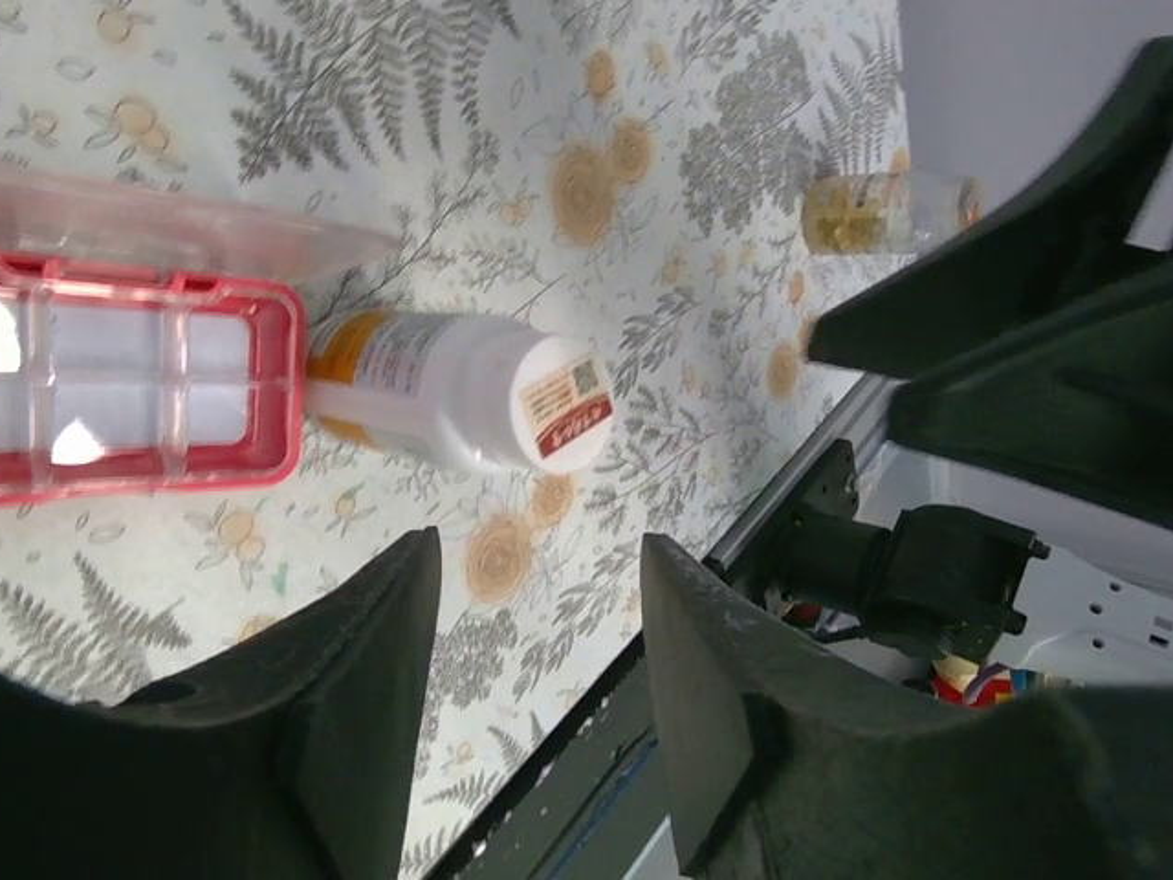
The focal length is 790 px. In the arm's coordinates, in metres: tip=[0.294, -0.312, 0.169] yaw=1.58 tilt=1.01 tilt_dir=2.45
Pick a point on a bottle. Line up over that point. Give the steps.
Bottle: pixel (471, 393)
Where the gripper would land: (205, 453)
Offset right in the image ≈ 0.040 m
Offset up in the image ≈ 0.023 m
Image right, in the arm's axes = (cos(yaw), sin(yaw)) = (cos(1.58), sin(1.58)) = (-0.009, 1.000)
Image up, in the arm's axes = (-sin(yaw), cos(yaw)) = (-1.000, -0.009)
Move = offset right × image right + offset up × image up = 0.040 × (-0.009, 1.000) + 0.023 × (-1.000, -0.009) = (-0.023, 0.040) m
Goal = tip + move = (0.294, -0.312) + (-0.023, 0.040) = (0.271, -0.272) m
Distance to move = √((-0.023)² + 0.040²) = 0.046 m
Lined up already (within 0.02 m)? 0.046 ≥ 0.02, so no
